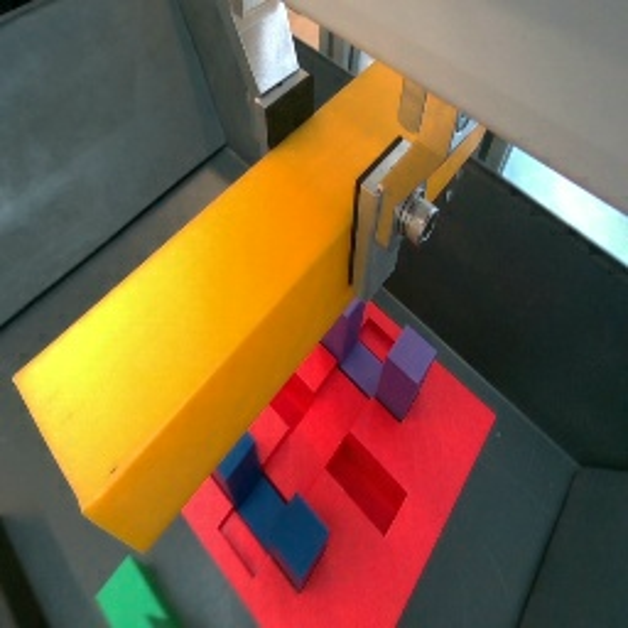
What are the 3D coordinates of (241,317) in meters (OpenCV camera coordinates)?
(-0.017, 0.001, 0.098)

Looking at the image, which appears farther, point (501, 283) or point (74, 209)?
point (74, 209)

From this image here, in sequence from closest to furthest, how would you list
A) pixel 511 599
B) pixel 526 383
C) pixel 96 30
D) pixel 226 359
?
pixel 226 359, pixel 511 599, pixel 526 383, pixel 96 30

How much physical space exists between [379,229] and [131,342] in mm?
71

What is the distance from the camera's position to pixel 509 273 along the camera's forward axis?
34.4cm

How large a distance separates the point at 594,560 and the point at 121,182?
58.7cm

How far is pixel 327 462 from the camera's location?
1.106 ft

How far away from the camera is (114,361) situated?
9.1 cm

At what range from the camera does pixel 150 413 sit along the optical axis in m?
0.085

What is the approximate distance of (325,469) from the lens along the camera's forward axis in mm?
324

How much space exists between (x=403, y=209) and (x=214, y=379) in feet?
0.201

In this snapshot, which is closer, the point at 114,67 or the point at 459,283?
the point at 459,283

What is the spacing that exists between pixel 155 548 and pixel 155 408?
31.4 centimetres

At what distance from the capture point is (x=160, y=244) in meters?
0.494

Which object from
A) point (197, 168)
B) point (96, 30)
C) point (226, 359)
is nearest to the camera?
point (226, 359)

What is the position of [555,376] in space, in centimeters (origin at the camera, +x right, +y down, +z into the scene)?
(23.6, 4.5, 36.0)

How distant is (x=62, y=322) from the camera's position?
0.441m

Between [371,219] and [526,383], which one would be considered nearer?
[371,219]

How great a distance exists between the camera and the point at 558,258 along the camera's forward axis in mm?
308

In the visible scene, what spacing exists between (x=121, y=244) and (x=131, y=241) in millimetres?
12

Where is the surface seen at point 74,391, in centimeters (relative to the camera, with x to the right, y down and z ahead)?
(-5.4, 1.3, 8.8)

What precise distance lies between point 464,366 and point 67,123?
0.515 m

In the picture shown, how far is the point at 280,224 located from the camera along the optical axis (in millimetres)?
114
